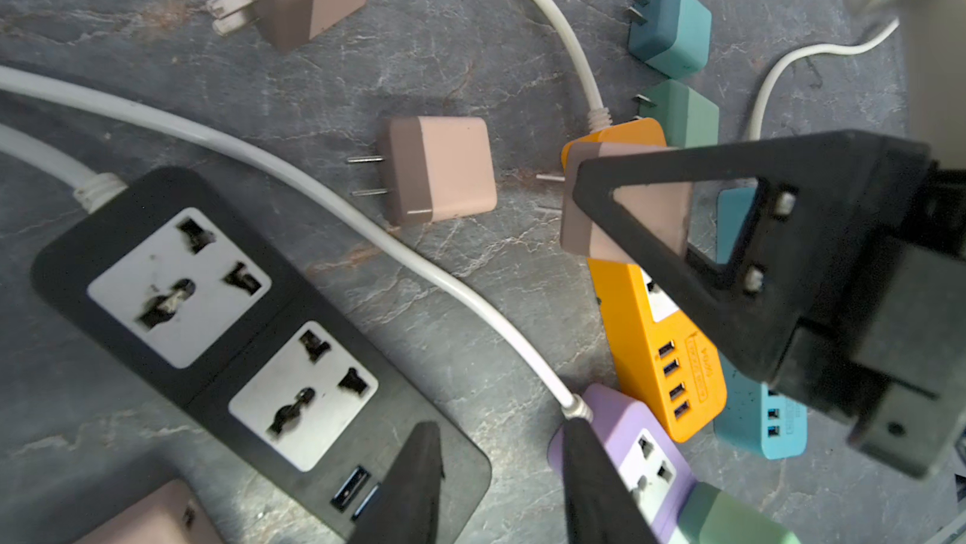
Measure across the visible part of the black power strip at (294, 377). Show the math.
Actual size: about 15.7 cm
Endpoints: (92, 214), (468, 519)
Size in the image = sqrt((468 - 92)^2 + (519 - 214)^2) = 484 px
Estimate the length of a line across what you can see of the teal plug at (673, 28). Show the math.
Actual size: about 5.2 cm
Endpoints: (630, 28), (710, 28)
Size in the image = 710 - 630 = 80 px
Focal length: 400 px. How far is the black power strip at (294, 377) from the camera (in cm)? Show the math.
Distance from the camera = focal length * actual size / size in the image = 400 * 15.7 / 484 = 13.0 cm
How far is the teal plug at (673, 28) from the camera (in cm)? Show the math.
Distance from the camera = focal length * actual size / size in the image = 400 * 5.2 / 80 = 26.0 cm
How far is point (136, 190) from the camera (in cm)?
12.0
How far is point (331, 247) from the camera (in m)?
0.172
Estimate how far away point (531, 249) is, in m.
0.215
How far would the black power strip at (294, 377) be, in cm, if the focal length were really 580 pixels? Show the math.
Distance from the camera = focal length * actual size / size in the image = 580 * 15.7 / 484 = 18.8 cm
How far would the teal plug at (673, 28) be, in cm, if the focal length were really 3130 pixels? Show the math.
Distance from the camera = focal length * actual size / size in the image = 3130 * 5.2 / 80 = 203.4 cm
